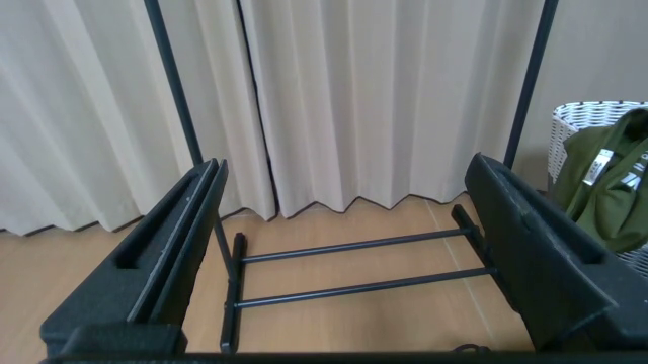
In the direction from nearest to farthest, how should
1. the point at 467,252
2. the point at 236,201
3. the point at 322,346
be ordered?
the point at 322,346, the point at 467,252, the point at 236,201

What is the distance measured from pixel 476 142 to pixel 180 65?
0.901 metres

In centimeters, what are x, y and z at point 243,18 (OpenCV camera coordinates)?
(-18.7, -40.3, 82.8)

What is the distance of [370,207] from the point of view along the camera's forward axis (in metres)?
1.204

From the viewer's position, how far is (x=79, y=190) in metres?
1.111

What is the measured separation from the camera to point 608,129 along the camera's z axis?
560mm

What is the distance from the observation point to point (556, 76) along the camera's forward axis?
93.5cm

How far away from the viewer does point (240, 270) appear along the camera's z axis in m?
0.995

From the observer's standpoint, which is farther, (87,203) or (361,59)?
(87,203)

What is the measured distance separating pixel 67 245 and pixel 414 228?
121.6 centimetres

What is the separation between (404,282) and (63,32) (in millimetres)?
1119

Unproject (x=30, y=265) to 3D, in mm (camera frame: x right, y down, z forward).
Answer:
(-968, 286, 1119)

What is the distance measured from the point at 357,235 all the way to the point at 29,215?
1.169 m

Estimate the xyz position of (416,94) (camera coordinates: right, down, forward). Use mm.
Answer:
(289, -257, 989)

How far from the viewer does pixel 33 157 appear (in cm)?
104.4

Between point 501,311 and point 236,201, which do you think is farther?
point 236,201

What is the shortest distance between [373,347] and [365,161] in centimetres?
55.8

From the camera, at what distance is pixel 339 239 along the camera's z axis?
1.098m

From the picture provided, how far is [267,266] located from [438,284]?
50.4cm

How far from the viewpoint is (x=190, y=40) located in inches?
35.00

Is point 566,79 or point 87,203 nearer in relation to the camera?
point 566,79

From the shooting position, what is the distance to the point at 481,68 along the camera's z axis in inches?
35.57

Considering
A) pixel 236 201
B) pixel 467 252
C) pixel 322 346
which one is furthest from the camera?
pixel 236 201
